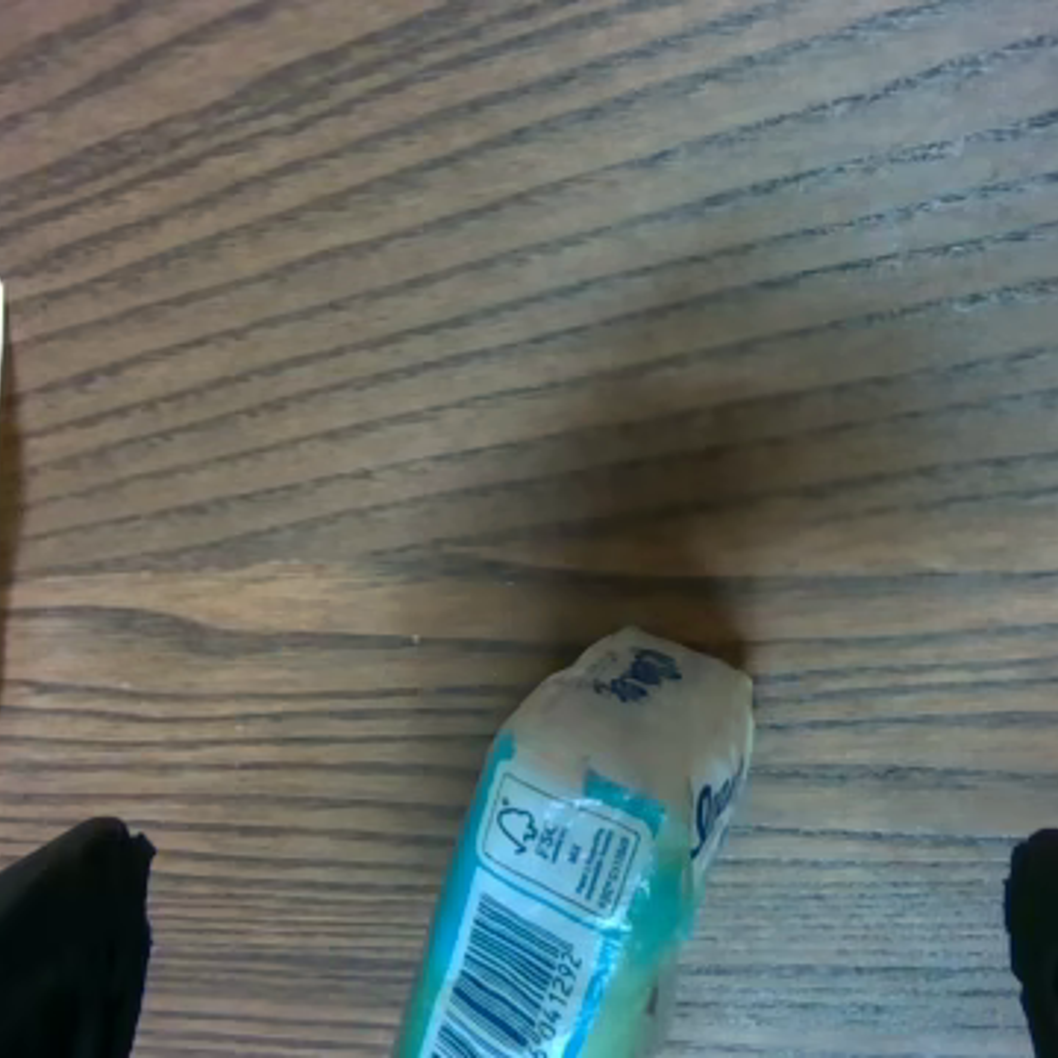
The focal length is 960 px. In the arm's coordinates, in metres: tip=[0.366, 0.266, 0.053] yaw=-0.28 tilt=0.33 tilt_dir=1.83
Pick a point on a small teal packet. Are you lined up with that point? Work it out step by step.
Small teal packet: at (586, 853)
Spot straight below the gripper: (609, 850)
Error right in the picture ≈ -0.002 m
Error up in the picture ≈ -0.001 m
Picture right, in the arm's axes = (cos(yaw), sin(yaw)) = (cos(-0.28), sin(-0.28)) = (0.961, -0.276)
Picture up, in the arm's axes = (-sin(yaw), cos(yaw)) = (0.276, 0.961)
Move = error right × picture right + error up × picture up = -0.002 × (0.961, -0.276) + (-0.001) × (0.276, 0.961) = (-0.002, 0.000) m
New position = tip + move = (0.366, 0.266) + (-0.002, 0.000) = (0.364, 0.266) m
Length of the move = √((-0.002)² + 0.000²) = 0.002 m
Lined up (within 0.02 m)? 0.002 < 0.02, so yes
